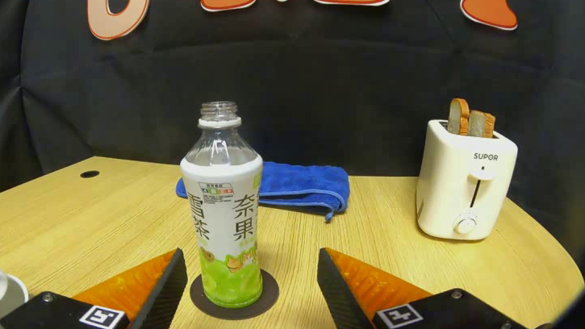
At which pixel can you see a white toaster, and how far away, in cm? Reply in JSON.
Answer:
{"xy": [466, 185], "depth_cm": 26.3}

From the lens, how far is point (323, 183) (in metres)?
0.407

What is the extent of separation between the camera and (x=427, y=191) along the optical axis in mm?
329

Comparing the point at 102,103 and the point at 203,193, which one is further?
the point at 102,103

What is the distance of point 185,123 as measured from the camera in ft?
1.730

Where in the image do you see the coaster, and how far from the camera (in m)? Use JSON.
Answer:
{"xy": [267, 298], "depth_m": 0.224}

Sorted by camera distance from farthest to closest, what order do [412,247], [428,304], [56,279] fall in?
[412,247] > [56,279] > [428,304]

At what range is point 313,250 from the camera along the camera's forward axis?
31.0 cm

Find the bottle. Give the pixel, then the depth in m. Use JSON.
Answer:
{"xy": [223, 210], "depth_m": 0.159}

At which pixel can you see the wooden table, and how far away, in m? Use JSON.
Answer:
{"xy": [94, 218], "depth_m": 0.326}

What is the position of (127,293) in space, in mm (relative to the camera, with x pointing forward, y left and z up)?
(84, 69, -69)

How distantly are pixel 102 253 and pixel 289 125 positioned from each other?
15.79 inches

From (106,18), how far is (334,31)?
55.8 centimetres

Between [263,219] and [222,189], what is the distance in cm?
23.7

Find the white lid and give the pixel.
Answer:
(0, 294)

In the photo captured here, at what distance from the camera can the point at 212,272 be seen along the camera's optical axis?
18.6 cm

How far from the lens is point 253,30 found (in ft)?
1.342

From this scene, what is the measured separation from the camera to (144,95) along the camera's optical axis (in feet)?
1.671

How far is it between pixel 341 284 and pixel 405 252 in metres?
0.230

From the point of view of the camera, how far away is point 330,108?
1.512 ft

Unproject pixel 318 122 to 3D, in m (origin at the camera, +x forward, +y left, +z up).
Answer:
(0.477, -0.050, 0.087)

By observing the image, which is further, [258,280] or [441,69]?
[441,69]

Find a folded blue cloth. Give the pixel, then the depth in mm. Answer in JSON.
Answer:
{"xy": [296, 185], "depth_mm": 409}
